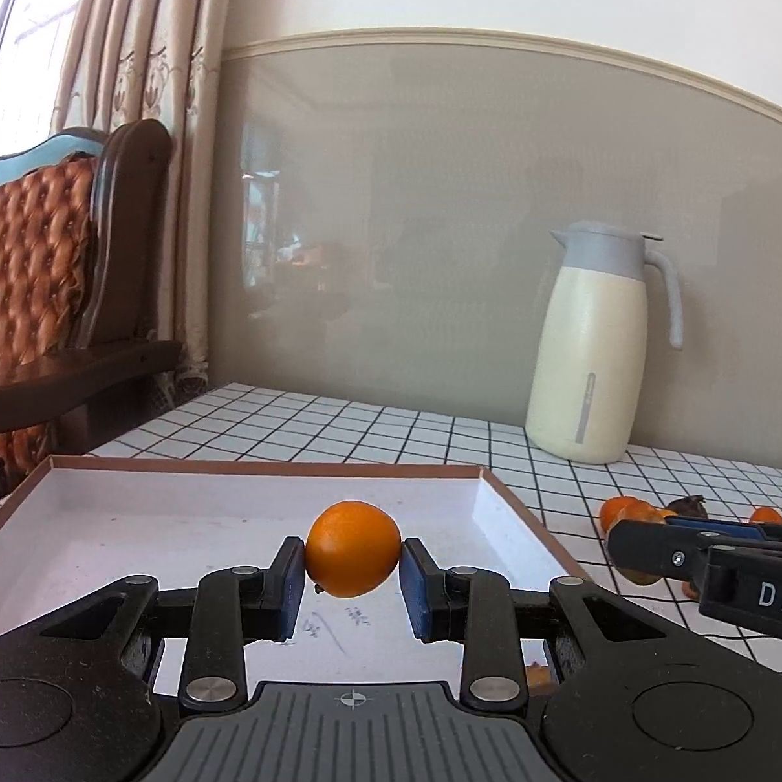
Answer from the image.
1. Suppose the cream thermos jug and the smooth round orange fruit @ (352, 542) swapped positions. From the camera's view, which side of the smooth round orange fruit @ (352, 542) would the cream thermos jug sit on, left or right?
left
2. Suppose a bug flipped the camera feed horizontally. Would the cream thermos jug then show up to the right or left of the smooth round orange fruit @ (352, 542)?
left
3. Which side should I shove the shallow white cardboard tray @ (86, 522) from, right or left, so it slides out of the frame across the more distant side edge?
left
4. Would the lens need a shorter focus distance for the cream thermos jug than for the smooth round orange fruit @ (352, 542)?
no
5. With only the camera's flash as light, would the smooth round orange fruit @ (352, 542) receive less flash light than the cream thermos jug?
no
